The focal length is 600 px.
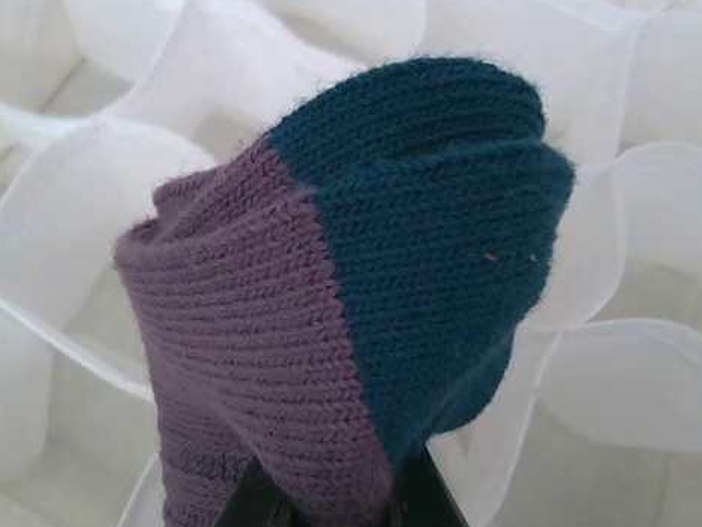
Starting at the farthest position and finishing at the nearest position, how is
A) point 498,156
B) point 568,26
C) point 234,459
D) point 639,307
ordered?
point 639,307 → point 568,26 → point 234,459 → point 498,156

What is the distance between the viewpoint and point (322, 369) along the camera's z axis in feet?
0.218

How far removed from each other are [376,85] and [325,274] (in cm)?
2.1

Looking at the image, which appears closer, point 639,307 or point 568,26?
point 568,26

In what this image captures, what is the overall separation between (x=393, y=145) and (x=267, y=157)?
0.014m

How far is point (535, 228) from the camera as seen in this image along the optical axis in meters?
0.066

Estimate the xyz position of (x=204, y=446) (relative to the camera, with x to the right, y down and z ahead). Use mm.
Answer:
(-22, 28, 89)

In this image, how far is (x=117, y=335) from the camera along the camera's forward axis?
0.241 metres

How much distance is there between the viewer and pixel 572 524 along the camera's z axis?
8.80 inches

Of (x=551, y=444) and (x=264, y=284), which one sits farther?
(x=551, y=444)

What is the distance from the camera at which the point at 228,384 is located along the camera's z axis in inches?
2.92

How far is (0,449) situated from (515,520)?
0.642 feet

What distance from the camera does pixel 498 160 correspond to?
0.063 meters

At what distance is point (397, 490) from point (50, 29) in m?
0.293

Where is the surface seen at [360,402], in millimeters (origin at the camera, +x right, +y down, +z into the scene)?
(1, 15, 66)

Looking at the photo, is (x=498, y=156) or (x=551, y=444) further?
(x=551, y=444)

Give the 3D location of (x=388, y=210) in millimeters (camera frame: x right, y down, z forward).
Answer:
(4, -5, 61)

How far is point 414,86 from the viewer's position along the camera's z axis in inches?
2.51

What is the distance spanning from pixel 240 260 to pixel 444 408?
31 mm

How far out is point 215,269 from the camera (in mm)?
71

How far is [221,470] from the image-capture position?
88mm

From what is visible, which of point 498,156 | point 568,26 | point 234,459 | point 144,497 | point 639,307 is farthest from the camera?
point 639,307
